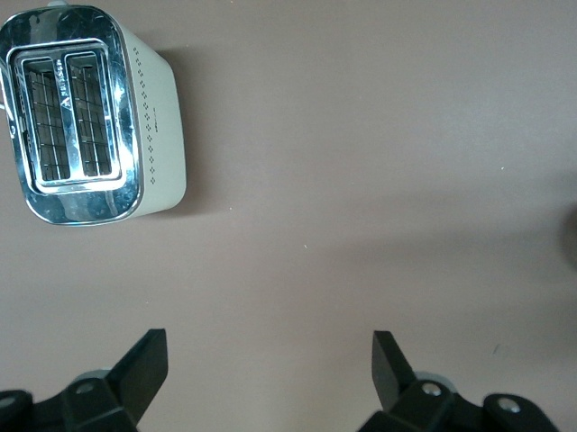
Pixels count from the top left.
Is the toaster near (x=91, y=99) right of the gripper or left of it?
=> Left
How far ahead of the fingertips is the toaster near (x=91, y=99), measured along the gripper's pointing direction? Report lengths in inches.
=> 11.2 inches
